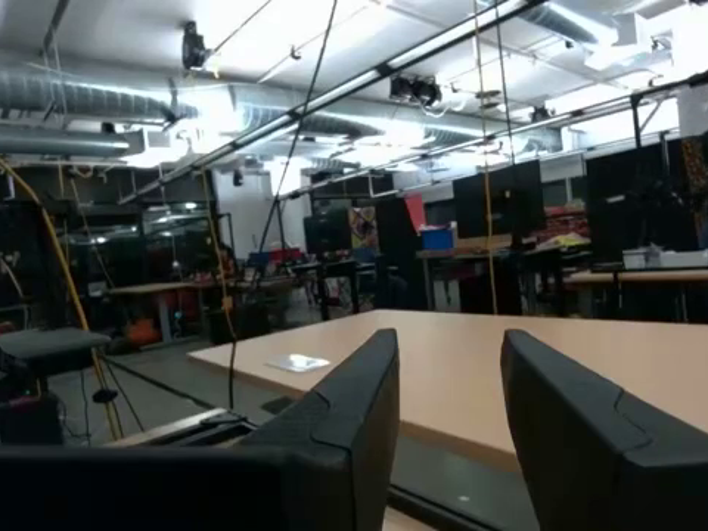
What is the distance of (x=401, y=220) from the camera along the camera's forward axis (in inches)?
152.81

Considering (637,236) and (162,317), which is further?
(162,317)

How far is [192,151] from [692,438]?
6053mm

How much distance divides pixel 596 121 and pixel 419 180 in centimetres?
206.9

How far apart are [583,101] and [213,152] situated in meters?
4.171

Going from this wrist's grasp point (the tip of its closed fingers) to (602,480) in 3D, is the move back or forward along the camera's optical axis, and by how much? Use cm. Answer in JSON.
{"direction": "back", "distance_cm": 4.7}

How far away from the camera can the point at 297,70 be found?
4.787 meters

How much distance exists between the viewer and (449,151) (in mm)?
5740

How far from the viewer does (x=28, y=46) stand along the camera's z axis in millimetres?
4097

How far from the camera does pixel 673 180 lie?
2655mm

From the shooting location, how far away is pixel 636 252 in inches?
99.03

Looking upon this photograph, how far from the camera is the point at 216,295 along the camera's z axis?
17.148 ft

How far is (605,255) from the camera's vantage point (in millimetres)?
2875

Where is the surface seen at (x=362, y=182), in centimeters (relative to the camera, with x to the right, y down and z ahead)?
(11.1, -98.1, 568.6)

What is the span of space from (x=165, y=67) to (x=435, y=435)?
4.818 metres

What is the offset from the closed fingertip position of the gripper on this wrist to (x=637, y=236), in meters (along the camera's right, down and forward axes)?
(1.708, -0.194, 2.646)

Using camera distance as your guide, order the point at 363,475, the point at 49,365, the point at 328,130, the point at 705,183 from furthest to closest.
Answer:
the point at 328,130, the point at 705,183, the point at 49,365, the point at 363,475

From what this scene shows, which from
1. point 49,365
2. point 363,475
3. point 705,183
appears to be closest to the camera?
point 363,475

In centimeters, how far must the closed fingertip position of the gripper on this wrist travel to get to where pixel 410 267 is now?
373.8

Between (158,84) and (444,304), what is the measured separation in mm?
3377

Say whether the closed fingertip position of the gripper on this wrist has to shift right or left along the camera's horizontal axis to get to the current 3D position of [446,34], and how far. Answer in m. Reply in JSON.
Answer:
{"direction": "right", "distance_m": 0.761}

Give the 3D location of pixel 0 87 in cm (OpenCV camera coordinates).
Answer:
(-275.9, -139.7, 403.5)

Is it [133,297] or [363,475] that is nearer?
[363,475]

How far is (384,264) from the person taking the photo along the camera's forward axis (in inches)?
152.99

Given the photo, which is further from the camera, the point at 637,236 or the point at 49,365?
the point at 637,236

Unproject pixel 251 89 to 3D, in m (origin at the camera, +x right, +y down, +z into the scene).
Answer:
(-1.056, -1.843, 5.137)

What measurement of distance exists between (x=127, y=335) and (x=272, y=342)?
432.5 cm
